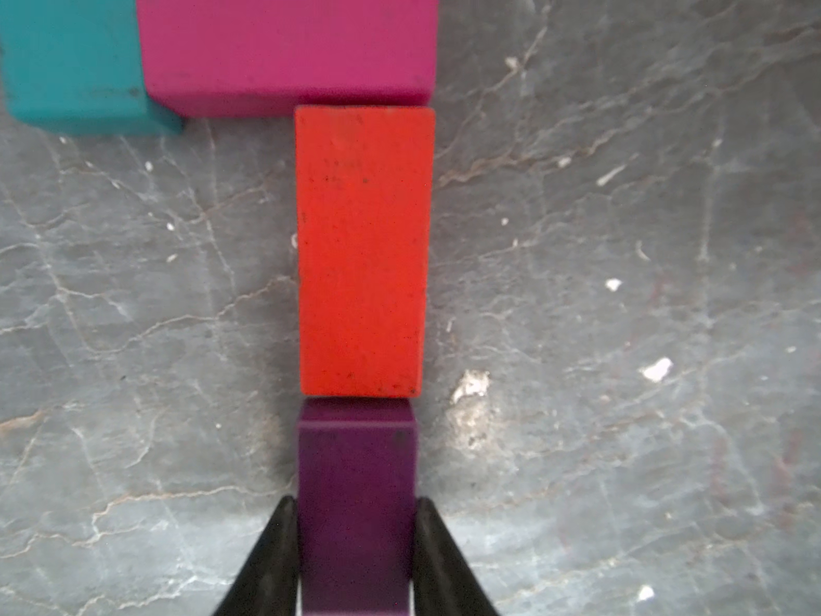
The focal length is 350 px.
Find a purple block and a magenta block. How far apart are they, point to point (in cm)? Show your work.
Purple block: at (355, 475), depth ≈ 8.1 cm
Magenta block: at (285, 53), depth ≈ 7.0 cm
Offset in the image plane ≈ 8.5 cm
Depth offset = 8.1 − 7.0 = 1.1 cm
Straight-line distance = √(offset in the image plane² + depth offset²) = √(8.5² + 1.1²) = 8.6 cm
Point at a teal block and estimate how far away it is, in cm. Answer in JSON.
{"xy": [69, 65], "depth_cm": 7.3}
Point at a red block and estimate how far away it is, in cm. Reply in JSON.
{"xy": [361, 248], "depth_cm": 7.7}
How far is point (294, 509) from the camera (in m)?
0.087
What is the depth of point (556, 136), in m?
0.087
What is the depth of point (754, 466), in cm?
10.4
